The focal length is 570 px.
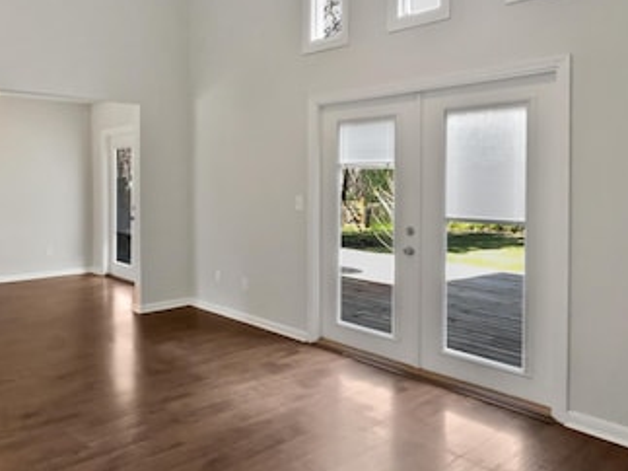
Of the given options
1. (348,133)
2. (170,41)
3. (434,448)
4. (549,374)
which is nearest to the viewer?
(434,448)

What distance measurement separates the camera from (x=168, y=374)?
13.5ft

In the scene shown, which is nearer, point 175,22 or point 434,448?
point 434,448

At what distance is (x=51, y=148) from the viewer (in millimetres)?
7853

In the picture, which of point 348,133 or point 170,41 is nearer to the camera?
point 348,133

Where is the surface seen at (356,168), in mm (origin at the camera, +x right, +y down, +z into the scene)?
(306, -541, 4840)

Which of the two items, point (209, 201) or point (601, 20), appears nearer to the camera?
point (601, 20)

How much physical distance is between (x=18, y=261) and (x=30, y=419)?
203 inches

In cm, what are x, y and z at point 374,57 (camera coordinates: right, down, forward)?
(42, -136, 461)

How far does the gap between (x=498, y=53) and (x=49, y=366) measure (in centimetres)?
384

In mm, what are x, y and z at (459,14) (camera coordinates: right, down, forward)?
(923, -1463, 4098)

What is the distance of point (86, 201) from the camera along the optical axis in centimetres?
829

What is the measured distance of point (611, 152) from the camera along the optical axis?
3.49 m

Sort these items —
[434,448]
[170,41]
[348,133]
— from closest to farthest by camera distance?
[434,448] < [348,133] < [170,41]

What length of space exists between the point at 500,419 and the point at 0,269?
22.0 ft

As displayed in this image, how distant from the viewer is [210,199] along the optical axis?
20.3 ft

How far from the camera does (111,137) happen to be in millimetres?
7952

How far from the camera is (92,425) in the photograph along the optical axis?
3.17m

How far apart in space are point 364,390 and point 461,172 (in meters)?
1.64

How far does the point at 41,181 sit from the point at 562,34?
6.77 m

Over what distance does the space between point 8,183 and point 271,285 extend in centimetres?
445

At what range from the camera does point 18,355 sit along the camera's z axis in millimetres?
4356

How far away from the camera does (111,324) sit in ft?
18.0
